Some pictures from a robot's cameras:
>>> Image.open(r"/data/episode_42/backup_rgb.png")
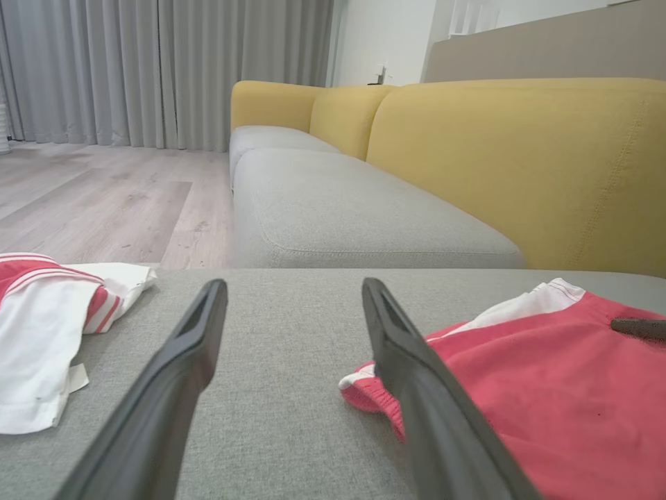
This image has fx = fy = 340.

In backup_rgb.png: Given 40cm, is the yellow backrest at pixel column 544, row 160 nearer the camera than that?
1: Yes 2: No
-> 2: No
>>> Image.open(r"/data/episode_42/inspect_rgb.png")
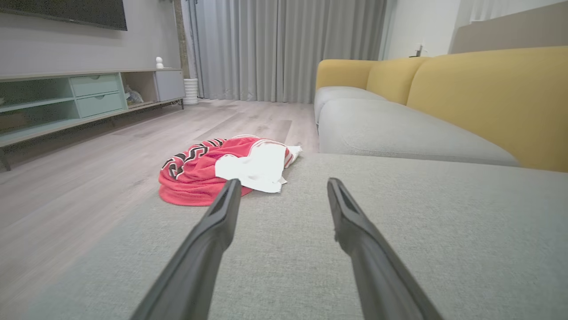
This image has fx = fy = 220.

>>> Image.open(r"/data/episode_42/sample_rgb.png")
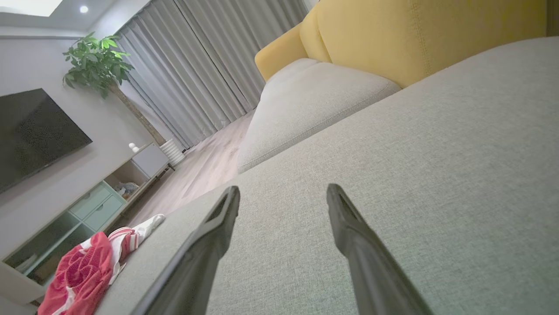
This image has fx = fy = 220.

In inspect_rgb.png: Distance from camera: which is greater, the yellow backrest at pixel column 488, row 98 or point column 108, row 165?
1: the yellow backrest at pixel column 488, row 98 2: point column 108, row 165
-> 2: point column 108, row 165
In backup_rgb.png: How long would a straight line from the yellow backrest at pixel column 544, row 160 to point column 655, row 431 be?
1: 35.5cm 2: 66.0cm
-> 2: 66.0cm
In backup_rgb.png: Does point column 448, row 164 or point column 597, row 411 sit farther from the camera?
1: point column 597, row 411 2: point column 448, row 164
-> 2: point column 448, row 164
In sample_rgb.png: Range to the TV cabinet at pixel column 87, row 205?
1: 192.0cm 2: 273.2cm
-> 1: 192.0cm
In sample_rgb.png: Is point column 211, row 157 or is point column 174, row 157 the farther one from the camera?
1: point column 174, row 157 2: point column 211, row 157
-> 1: point column 174, row 157
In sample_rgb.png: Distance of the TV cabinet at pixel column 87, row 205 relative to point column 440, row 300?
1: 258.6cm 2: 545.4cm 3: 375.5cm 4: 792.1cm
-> 1: 258.6cm
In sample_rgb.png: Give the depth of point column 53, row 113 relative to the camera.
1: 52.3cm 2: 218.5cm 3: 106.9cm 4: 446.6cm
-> 2: 218.5cm
